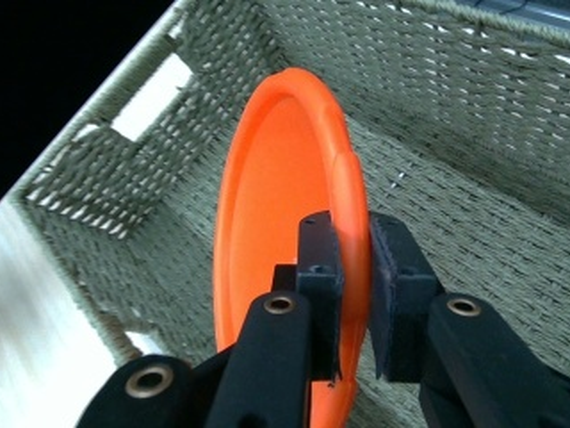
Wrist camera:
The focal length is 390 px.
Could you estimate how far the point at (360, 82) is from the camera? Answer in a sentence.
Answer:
Seen from the camera, the point at (360, 82) lies at a depth of 34.0 centimeters.
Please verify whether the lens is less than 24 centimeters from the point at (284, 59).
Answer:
no
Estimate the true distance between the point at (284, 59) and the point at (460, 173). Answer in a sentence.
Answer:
A straight line from the point at (284, 59) to the point at (460, 173) would be 21.9 centimeters long.
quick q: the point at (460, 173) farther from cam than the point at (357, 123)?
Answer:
no
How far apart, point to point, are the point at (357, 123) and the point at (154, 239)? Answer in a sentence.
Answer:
The vector from the point at (357, 123) to the point at (154, 239) has a length of 21.9 centimeters.
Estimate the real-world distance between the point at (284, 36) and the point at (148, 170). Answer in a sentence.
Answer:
Between the point at (284, 36) and the point at (148, 170), the distance is 17.9 centimeters.
